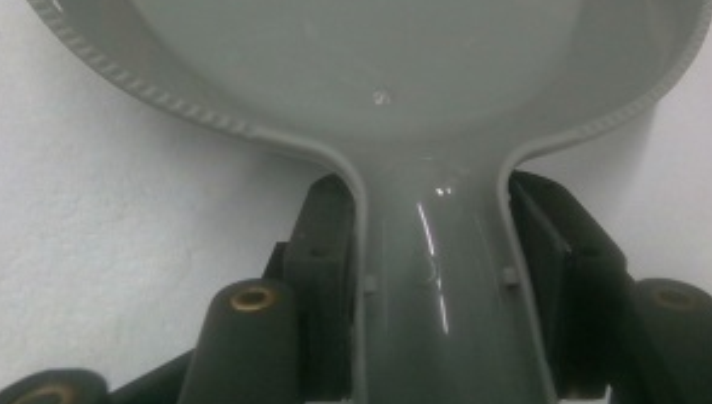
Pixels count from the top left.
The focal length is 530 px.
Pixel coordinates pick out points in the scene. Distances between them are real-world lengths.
- the point at 548,194 distance from the point at 526,192: 0.4 centimetres.
- distance from the point at 161,335 to the point at 173,32: 6.8 centimetres.
- camera range to the point at 548,194: 8.7 centimetres.
- the point at 173,32 depth (from camera): 12.2 centimetres.
